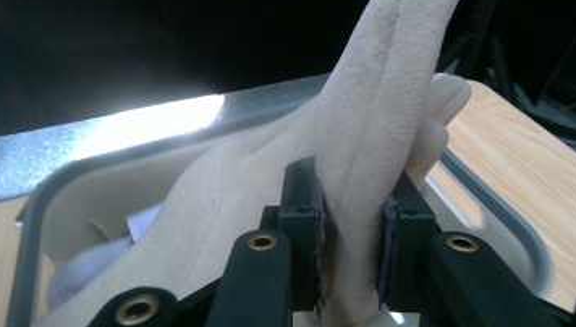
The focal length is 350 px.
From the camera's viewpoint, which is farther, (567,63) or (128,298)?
(567,63)

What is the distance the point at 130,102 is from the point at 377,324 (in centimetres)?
102.9

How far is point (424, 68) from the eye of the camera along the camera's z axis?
7.9 centimetres

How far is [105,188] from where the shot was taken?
0.843 ft

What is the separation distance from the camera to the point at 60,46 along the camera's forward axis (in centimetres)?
92.7

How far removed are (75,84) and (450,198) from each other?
105.8cm

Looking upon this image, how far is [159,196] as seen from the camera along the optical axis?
271 millimetres

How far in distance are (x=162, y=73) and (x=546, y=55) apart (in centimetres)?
120.1

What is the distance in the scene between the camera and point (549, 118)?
121.8 centimetres

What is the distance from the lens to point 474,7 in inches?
45.88

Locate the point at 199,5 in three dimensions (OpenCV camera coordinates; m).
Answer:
(-0.228, -0.411, 0.939)

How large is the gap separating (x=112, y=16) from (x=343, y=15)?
62.5 cm

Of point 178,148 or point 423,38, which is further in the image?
point 178,148

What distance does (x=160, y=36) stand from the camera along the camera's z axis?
96.8 centimetres

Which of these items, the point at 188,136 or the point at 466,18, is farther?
the point at 466,18

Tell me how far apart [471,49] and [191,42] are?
0.95m

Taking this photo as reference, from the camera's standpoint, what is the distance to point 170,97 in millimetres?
1093

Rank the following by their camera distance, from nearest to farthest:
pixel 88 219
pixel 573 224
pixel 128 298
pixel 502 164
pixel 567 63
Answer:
pixel 128 298 < pixel 88 219 < pixel 573 224 < pixel 502 164 < pixel 567 63

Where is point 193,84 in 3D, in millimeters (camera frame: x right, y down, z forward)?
(-283, -236, 1082)

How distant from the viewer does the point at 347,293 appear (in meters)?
0.09

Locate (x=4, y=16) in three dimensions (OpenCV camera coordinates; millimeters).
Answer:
(-655, -339, 857)

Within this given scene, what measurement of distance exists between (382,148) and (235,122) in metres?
0.20

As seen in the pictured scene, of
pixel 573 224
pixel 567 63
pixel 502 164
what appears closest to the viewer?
pixel 573 224
